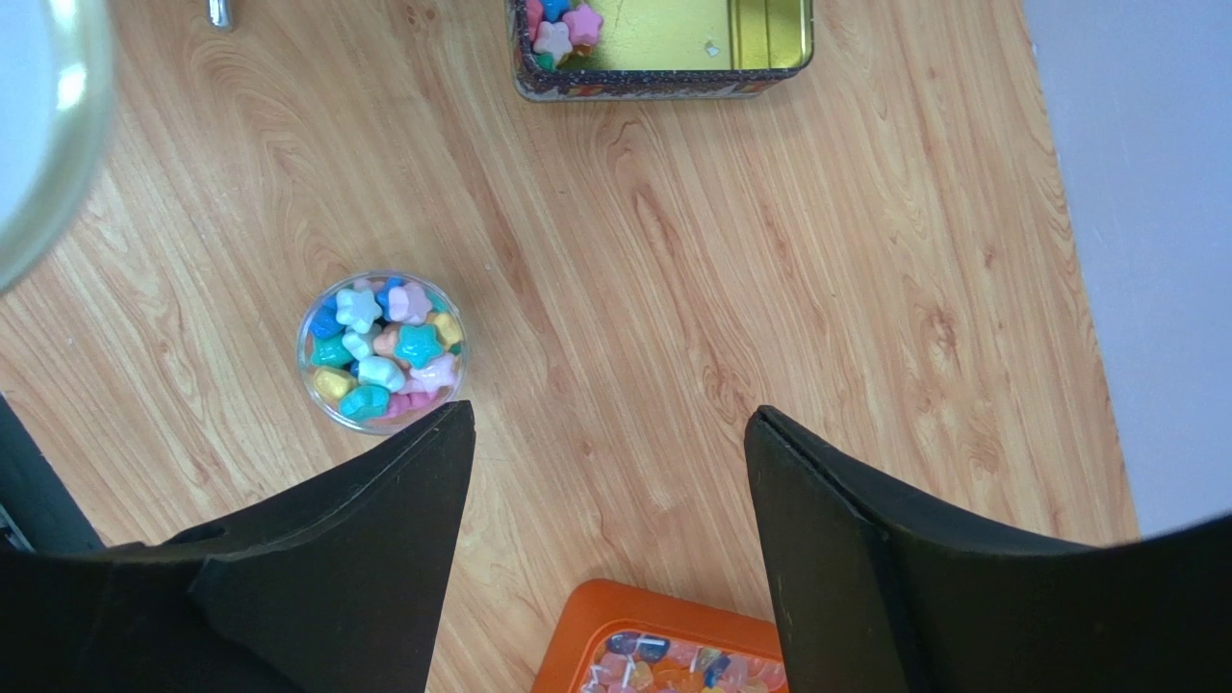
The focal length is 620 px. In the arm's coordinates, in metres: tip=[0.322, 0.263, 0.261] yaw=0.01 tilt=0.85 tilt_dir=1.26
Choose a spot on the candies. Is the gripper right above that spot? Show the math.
Candies: at (382, 351)
Where the gripper would land: (479, 341)
Error right in the picture ≈ -0.055 m
Error up in the picture ≈ 0.000 m
Picture right, in the arm's axes = (cos(yaw), sin(yaw)) = (cos(0.01), sin(0.01)) = (1.000, 0.010)
Picture up, in the arm's axes = (-sin(yaw), cos(yaw)) = (-0.010, 1.000)
Move = error right × picture right + error up × picture up = -0.055 × (1.000, 0.010) + 0.000 × (-0.010, 1.000) = (-0.055, -0.001) m
Target = tip + move = (0.322, 0.263) + (-0.055, -0.001) = (0.267, 0.262) m
Length of the move = √((-0.055)² + (-0.001)²) = 0.055 m
Lined up (within 0.02 m)? 0.055 ≥ 0.02, so no
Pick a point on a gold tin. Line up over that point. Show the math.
Gold tin: at (680, 44)
Where the gripper would land: (479, 341)
Error right in the picture ≈ 0.129 m
Error up in the picture ≈ 0.185 m
Picture right, in the arm's axes = (cos(yaw), sin(yaw)) = (cos(0.01), sin(0.01)) = (1.000, 0.010)
Picture up, in the arm's axes = (-sin(yaw), cos(yaw)) = (-0.010, 1.000)
Move = error right × picture right + error up × picture up = 0.129 × (1.000, 0.010) + 0.185 × (-0.010, 1.000) = (0.127, 0.186) m
Target = tip + move = (0.322, 0.263) + (0.127, 0.186) = (0.449, 0.449) m
Length of the move = √(0.127² + 0.186²) = 0.225 m
Lined up before the move (within 0.02 m)? 0.225 ≥ 0.02, so no
